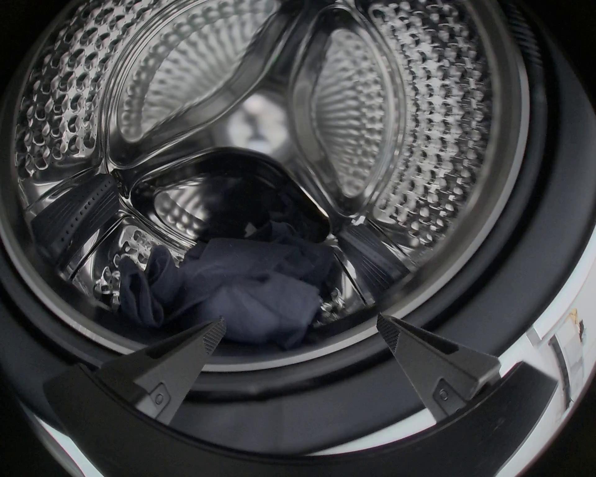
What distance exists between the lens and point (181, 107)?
0.461 ft

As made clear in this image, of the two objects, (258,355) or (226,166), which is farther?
(226,166)

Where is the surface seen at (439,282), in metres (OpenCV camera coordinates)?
(0.109, 0.034, 0.096)

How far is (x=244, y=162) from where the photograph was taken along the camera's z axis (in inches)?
8.12

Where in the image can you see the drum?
(373, 93)

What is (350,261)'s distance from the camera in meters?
0.278

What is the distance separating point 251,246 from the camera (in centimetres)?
19.1

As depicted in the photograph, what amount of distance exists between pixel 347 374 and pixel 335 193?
0.875ft

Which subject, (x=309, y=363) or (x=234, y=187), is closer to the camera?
(x=309, y=363)

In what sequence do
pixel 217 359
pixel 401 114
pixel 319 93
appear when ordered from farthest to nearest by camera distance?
pixel 401 114 → pixel 319 93 → pixel 217 359

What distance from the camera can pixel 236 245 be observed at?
0.618 ft

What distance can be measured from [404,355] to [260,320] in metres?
0.103

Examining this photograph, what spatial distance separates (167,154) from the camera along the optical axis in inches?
6.78

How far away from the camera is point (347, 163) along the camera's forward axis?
26.1 cm

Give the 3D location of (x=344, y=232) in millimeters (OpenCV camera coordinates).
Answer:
(87, -11, 299)

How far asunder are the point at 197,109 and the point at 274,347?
0.274 metres

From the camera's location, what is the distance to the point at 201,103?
0.142 metres

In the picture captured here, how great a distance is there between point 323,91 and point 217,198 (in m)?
0.226
